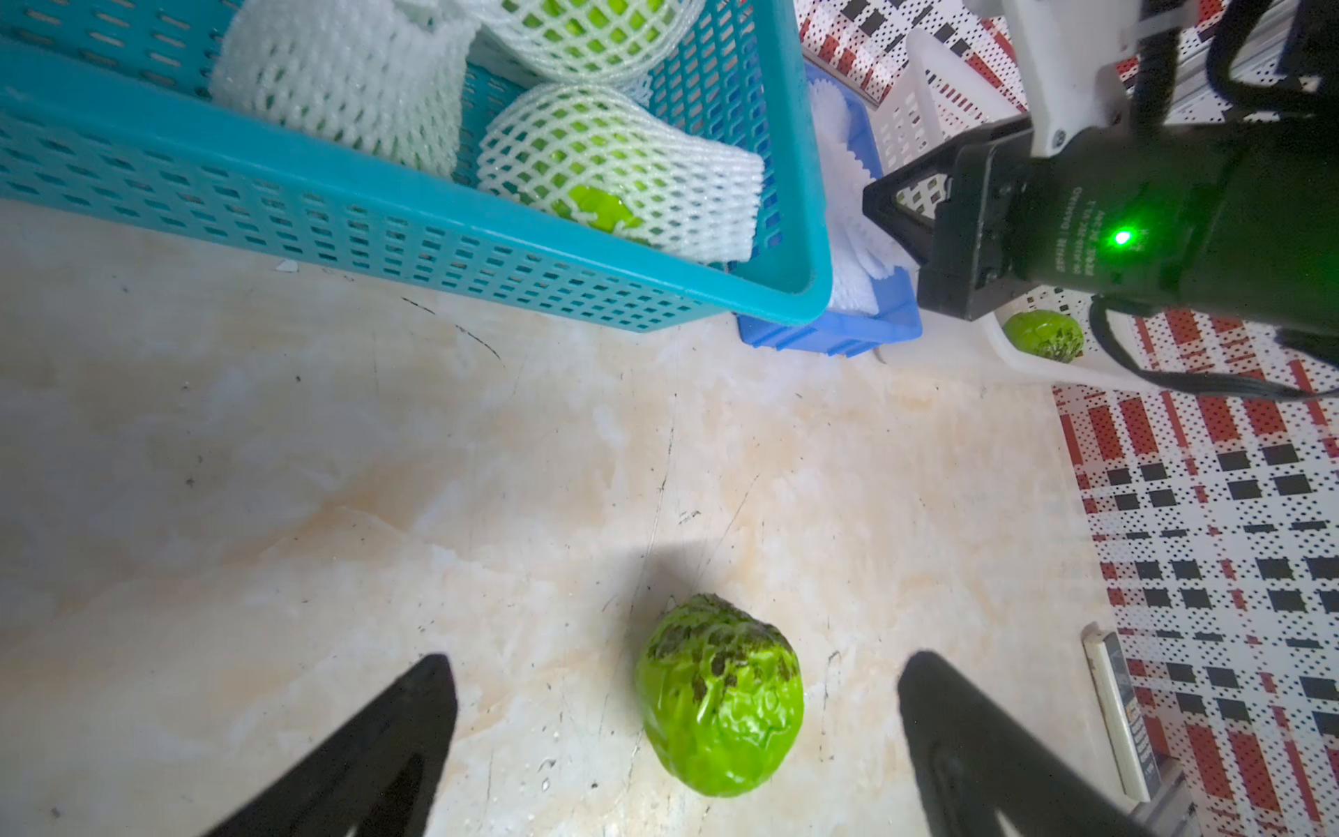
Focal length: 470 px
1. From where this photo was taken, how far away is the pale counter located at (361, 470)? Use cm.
18.6 cm
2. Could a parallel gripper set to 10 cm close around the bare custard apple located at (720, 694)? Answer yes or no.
Yes
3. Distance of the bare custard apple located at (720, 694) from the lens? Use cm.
18.1 cm
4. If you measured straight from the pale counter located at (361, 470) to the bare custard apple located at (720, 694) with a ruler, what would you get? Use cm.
16.3 cm
